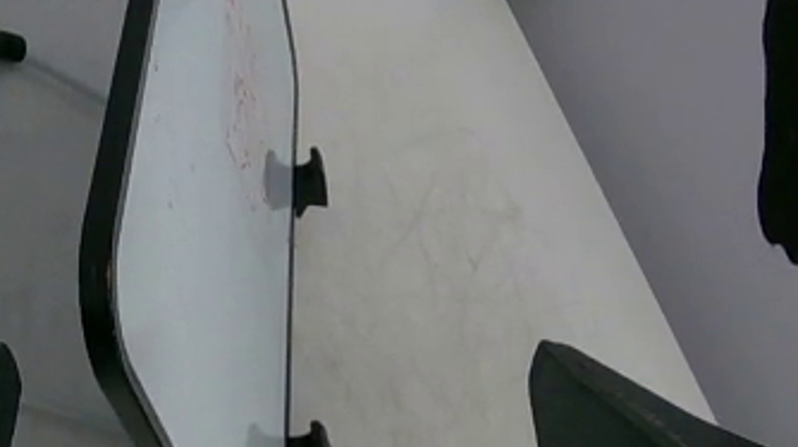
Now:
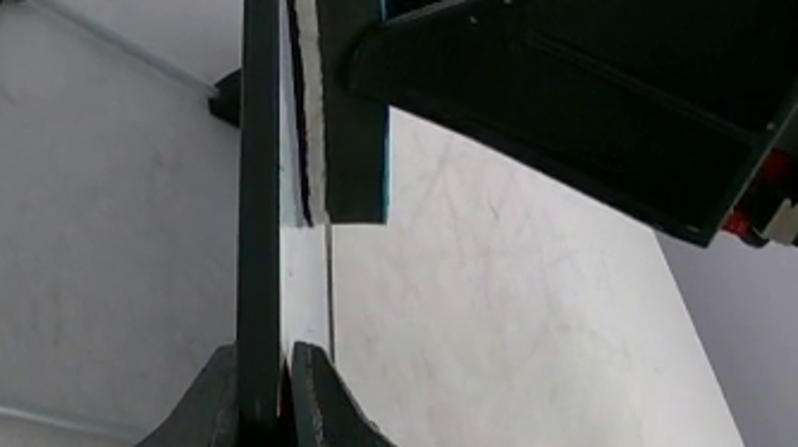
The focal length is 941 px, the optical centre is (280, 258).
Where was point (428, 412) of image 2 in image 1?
[393, 433]
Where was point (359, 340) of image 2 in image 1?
[322, 363]
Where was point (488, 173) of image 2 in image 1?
[468, 229]
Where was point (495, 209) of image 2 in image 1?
[475, 261]
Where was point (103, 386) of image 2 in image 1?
[66, 374]
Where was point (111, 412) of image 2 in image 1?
[71, 396]
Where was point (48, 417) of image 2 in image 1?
hidden
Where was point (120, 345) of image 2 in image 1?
hidden
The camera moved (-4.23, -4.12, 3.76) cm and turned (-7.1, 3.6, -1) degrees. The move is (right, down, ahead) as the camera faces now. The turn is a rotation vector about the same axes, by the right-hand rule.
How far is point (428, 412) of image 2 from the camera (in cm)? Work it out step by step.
Match in image 1: (393, 433)
Lens distortion: small
Corrected for the turn = (393, 433) rotated by (7.1, -3.6, 1) degrees = (330, 315)
Parallax in x = 330 - 428 = -98 px
Pixels from centre = 330 - 280 = 50 px
Depth = (focal length · move right - pixels from centre · move ahead) / parallax = (941 · (-4.23) - 50 · 3.76) / (-98) = (-3980.43 - 188) / (-98) = -4168.43 / (-98) = 42.5 cm
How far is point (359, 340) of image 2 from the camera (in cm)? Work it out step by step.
Match in image 1: (322, 363)
Lens distortion: small
Corrected for the turn = (322, 363) rotated by (7.1, -3.6, 1) degrees = (262, 246)
Parallax in x = 262 - 359 = -97 px
Pixels from centre = 262 - 280 = -18 px
Depth = (focal length · move right - pixels from centre · move ahead) / parallax = (941 · (-4.23) - (-18) · 3.76) / (-97) = (-3980.43 - (-67.68)) / (-97) = -3912.75 / (-97) = 40.3 cm
